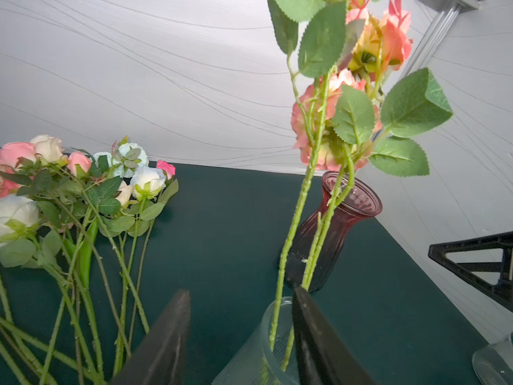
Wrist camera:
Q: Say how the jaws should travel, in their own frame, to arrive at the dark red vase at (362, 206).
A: Right by 19.8 cm, down by 11.9 cm and forward by 24.5 cm
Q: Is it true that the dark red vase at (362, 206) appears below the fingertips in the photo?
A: No
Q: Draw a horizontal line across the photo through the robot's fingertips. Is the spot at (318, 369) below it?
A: Yes
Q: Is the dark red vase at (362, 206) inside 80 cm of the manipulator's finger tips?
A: Yes
